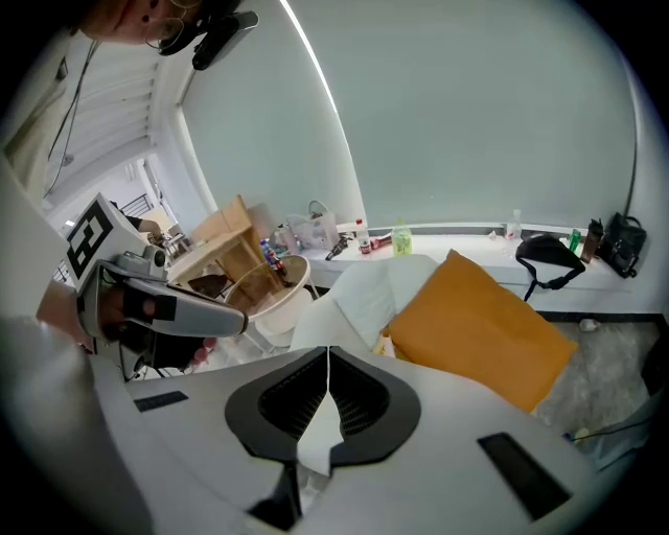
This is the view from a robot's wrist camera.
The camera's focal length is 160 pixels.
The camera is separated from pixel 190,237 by 213.6cm.
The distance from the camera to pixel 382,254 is 86.1cm.
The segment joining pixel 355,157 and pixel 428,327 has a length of 84.0cm.
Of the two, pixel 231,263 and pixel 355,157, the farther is pixel 231,263.
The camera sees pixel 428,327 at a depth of 41.3cm.
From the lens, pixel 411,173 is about 65.2cm away.
